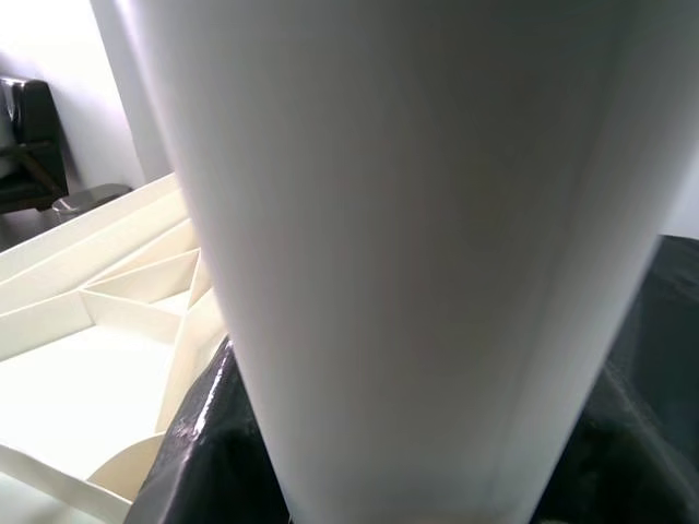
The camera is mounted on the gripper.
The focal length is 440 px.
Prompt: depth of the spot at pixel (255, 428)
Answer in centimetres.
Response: 6.1 cm.

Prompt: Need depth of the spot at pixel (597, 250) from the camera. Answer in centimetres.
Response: 4.9 cm.

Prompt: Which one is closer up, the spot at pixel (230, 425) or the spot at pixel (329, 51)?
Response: The spot at pixel (329, 51).

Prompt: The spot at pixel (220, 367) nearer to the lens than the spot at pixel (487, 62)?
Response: No.

